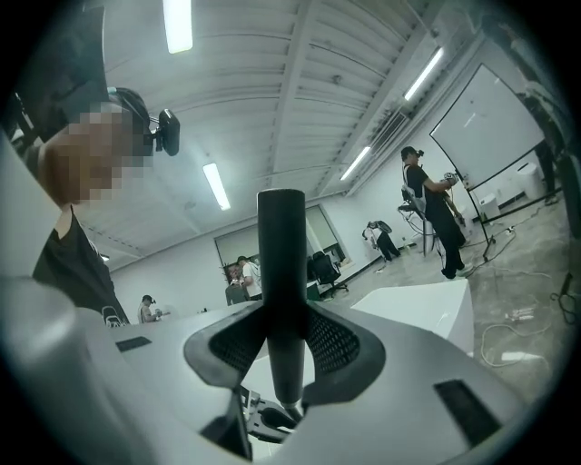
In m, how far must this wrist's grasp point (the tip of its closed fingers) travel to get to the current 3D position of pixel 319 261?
3.413

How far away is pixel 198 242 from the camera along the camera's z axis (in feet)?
10.083

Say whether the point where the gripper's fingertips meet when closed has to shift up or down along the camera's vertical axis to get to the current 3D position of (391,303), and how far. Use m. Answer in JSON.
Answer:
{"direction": "down", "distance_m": 0.423}

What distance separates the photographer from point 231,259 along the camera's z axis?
3236mm

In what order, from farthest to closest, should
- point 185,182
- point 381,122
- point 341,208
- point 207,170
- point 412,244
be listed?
point 341,208, point 412,244, point 381,122, point 185,182, point 207,170

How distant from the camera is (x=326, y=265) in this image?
3.260 m

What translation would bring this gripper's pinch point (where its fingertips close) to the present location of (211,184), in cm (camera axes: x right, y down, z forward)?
(-105.5, -73.7, 157.5)

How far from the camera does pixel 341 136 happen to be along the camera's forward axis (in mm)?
2224

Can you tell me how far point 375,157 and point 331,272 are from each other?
310.6cm

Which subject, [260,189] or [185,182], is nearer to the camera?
[185,182]

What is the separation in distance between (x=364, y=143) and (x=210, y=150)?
10.310 feet

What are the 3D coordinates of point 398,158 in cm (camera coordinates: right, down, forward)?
(270.9, -187.8, 259.1)

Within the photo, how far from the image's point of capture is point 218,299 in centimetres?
280.4

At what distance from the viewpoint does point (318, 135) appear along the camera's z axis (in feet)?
6.656

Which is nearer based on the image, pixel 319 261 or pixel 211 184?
pixel 211 184

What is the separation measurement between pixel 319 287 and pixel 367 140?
144.40 inches

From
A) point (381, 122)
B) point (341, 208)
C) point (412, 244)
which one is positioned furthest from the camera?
point (341, 208)

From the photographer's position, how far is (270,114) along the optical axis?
140.7cm

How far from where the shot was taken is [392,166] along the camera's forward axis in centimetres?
282.7

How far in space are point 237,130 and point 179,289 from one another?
348.2 cm

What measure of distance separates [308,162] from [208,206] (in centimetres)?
222.1

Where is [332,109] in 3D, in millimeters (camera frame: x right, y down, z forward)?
(656, -1888, 1591)

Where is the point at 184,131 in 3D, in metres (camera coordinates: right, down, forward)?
(-1.169, -1.156, 1.090)

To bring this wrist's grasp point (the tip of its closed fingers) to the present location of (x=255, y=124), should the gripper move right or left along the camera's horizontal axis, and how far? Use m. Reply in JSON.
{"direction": "left", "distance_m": 0.425}

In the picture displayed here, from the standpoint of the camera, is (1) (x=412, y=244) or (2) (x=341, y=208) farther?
(2) (x=341, y=208)

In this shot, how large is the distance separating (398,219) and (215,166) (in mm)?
4283

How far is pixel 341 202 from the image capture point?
422.6 centimetres
